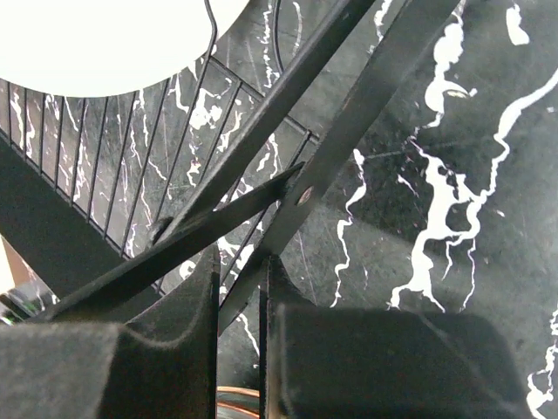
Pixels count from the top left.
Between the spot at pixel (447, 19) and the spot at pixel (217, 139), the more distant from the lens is the spot at pixel (217, 139).
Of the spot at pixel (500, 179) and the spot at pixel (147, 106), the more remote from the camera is the spot at pixel (147, 106).
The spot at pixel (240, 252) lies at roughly 0.222 m from the camera.
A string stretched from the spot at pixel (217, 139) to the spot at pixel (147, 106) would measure 0.052 m.
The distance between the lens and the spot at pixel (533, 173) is 0.134 m.
